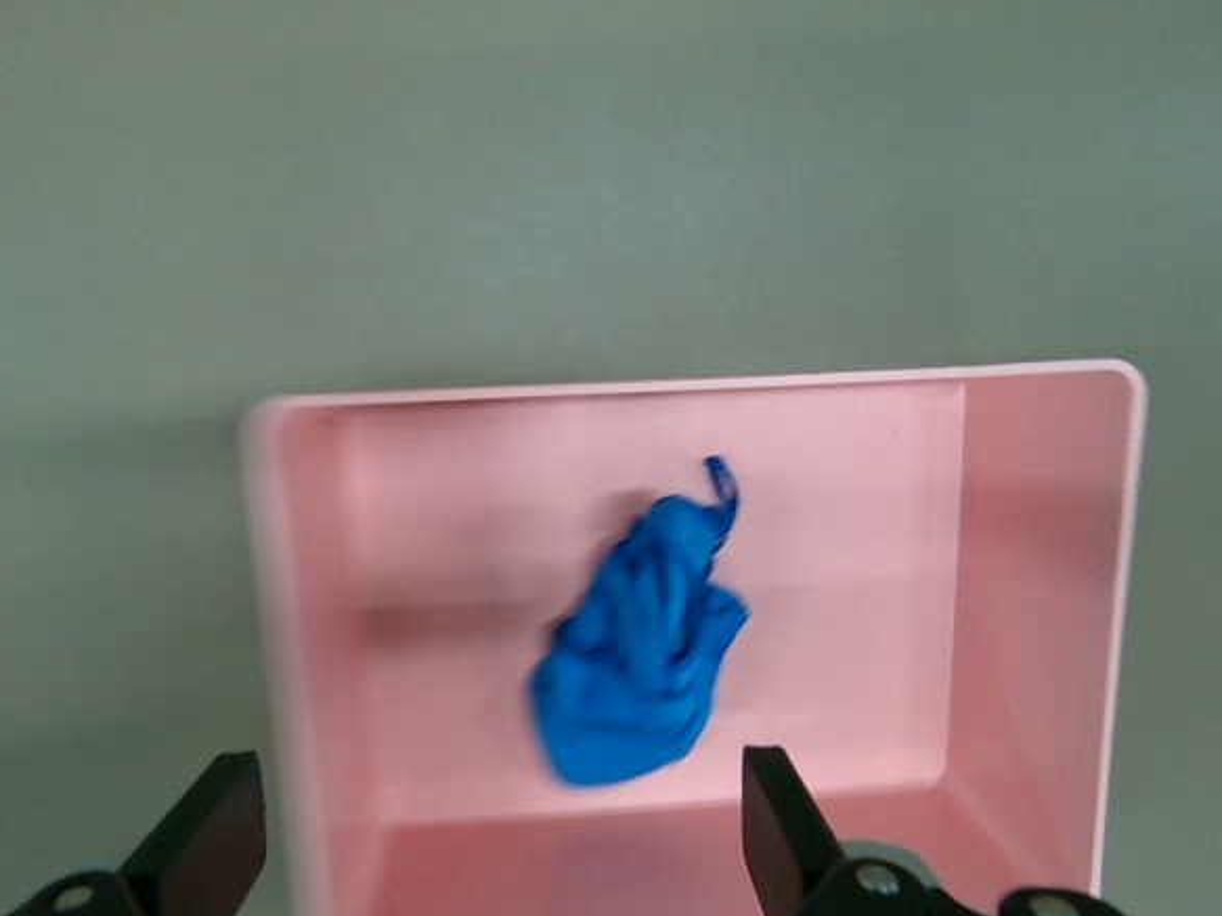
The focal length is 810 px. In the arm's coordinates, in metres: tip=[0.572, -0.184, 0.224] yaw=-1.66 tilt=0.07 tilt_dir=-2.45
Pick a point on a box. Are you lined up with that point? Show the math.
Box: at (925, 556)
Going straight down, the gripper lands at: (505, 515)
Error right in the image ≈ 0.207 m
Error up in the image ≈ -0.028 m
Image right, in the arm's axes = (cos(yaw), sin(yaw)) = (cos(-1.66), sin(-1.66)) = (-0.089, -0.996)
Image up, in the arm's axes = (-sin(yaw), cos(yaw)) = (0.996, -0.089)
Move = error right × image right + error up × image up = 0.207 × (-0.089, -0.996) + (-0.028) × (0.996, -0.089) = (-0.046, -0.204) m
Target = tip + move = (0.572, -0.184) + (-0.046, -0.204) = (0.526, -0.388) m
Distance to move = √((-0.046)² + (-0.204)²) = 0.209 m
Lined up (within 0.02 m)? 0.209 ≥ 0.02, so no
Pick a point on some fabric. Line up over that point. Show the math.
Fabric: at (623, 684)
Going straight down, the gripper lands at: (505, 515)
Error right in the image ≈ 0.053 m
Error up in the image ≈ -0.078 m
Image right, in the arm's axes = (cos(yaw), sin(yaw)) = (cos(-1.66), sin(-1.66)) = (-0.089, -0.996)
Image up, in the arm's axes = (-sin(yaw), cos(yaw)) = (0.996, -0.089)
Move = error right × image right + error up × image up = 0.053 × (-0.089, -0.996) + (-0.078) × (0.996, -0.089) = (-0.082, -0.046) m
Target = tip + move = (0.572, -0.184) + (-0.082, -0.046) = (0.490, -0.230) m
Distance to move = √((-0.082)² + (-0.046)²) = 0.094 m
Lined up already (within 0.02 m)? 0.094 ≥ 0.02, so no
